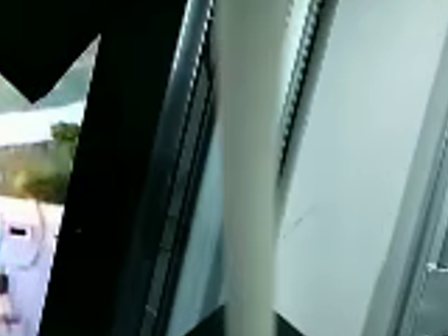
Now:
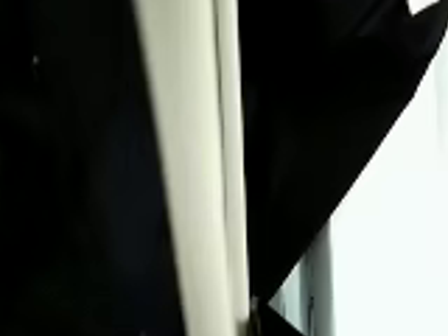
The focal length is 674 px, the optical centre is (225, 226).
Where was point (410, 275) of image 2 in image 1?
[414, 14]
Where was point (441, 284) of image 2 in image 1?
[442, 35]
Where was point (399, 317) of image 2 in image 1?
[391, 49]
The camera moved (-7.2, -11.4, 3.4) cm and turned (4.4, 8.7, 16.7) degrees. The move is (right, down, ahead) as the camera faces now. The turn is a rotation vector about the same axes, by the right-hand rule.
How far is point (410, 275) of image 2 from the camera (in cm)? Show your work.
Same point in image 1: (414, 14)
Lens distortion: small
Without the rotation = (414, 14) rotated by (-4.4, -8.7, -16.7) degrees = (248, 45)
Parallax in y = 45 - 275 = -230 px
Pixels from centre = 45 - 226 = -181 px
Depth = (focal length * move down - pixels from centre * move ahead) / parallax = (674 * (-11.4) - (-181) * 3.4) / (-230) = (-7683.6 - (-615.4)) / (-230) = -7068.2 / (-230) = 30.7 cm
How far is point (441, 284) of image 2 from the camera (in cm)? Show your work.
Same point in image 1: (442, 35)
Lens distortion: small
Without the rotation = (442, 35) rotated by (-4.4, -8.7, -16.7) degrees = (279, 57)
Parallax in y = 57 - 284 = -227 px
Pixels from centre = 57 - 226 = -169 px
Depth = (focal length * move down - pixels from centre * move ahead) / parallax = (674 * (-11.4) - (-169) * 3.4) / (-227) = (-7683.6 - (-574.6)) / (-227) = -7109 / (-227) = 31.3 cm
